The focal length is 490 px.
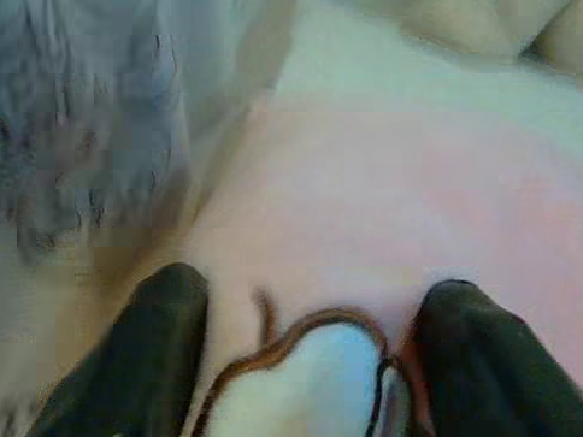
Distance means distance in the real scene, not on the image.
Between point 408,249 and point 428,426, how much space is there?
38 millimetres

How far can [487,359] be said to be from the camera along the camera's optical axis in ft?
0.240

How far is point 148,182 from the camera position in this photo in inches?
7.54

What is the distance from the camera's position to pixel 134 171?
175 millimetres

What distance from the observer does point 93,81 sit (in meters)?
0.136

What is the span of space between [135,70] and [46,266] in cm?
7.3

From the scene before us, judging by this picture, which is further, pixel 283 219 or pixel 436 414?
pixel 283 219

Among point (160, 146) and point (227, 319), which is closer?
point (227, 319)

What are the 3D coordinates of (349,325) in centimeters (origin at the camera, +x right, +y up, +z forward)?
(1.1, -2.0, 8.9)

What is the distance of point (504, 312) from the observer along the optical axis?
0.083 metres

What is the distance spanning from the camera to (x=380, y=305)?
0.310ft

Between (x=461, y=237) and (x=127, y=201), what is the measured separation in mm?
113

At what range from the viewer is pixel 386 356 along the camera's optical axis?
0.294 feet

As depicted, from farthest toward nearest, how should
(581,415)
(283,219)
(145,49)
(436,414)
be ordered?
(145,49)
(283,219)
(436,414)
(581,415)

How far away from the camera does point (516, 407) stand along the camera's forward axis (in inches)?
2.56

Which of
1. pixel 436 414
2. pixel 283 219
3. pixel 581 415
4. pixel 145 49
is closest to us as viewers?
pixel 581 415

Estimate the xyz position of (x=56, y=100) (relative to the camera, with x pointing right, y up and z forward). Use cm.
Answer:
(-5.7, 2.9, 11.8)

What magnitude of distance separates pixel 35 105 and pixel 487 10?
99.4cm

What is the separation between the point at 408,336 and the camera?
93 mm

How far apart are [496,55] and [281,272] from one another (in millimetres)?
947

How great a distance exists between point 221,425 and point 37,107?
8.3cm

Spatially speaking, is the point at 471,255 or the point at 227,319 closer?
the point at 227,319

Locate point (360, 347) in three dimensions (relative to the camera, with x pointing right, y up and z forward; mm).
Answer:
(12, -23, 88)
